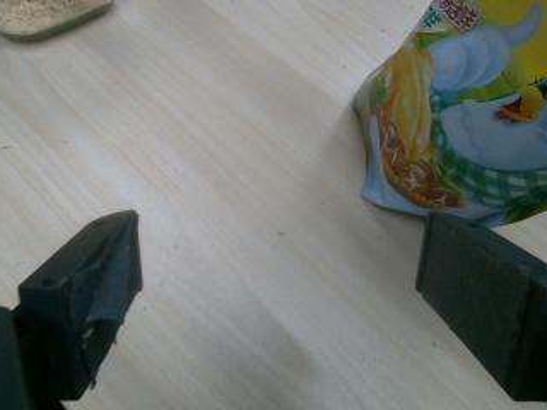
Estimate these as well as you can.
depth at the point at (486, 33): 13.5cm.
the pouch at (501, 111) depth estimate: 12.7cm.
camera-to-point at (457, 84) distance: 14.1cm.
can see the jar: No.
